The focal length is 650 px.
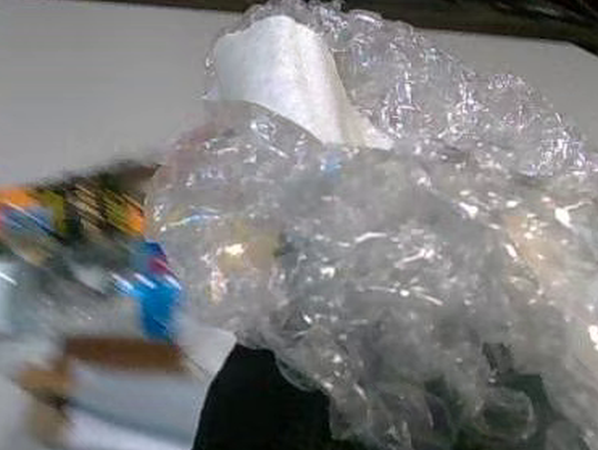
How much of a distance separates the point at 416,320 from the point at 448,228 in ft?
0.04

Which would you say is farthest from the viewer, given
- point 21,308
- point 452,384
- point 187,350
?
point 21,308

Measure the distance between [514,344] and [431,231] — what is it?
0.045ft

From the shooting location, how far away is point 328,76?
0.282 feet

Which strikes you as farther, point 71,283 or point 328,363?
point 71,283

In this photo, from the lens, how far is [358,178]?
7.1 cm

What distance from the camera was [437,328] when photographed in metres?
0.06

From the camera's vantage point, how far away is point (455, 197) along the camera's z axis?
0.231 feet

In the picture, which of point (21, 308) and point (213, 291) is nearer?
point (213, 291)

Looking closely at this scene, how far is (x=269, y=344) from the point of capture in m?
0.07

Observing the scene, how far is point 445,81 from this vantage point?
108 millimetres

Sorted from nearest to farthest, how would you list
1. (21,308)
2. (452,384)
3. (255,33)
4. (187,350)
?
(452,384), (255,33), (187,350), (21,308)

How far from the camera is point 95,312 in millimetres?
274

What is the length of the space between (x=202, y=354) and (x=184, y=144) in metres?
0.14

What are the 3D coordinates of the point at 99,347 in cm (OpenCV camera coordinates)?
(-6.8, 4.1, 22.8)

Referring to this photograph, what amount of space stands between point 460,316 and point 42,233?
252 millimetres

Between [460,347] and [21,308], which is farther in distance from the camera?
[21,308]

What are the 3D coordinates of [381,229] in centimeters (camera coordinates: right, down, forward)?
(0.8, 0.0, 6.8)

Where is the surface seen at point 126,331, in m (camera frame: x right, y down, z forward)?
(-0.065, 0.039, 0.251)

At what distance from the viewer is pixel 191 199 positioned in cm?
7.7

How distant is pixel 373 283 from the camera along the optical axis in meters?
0.07

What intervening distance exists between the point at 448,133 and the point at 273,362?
51 millimetres
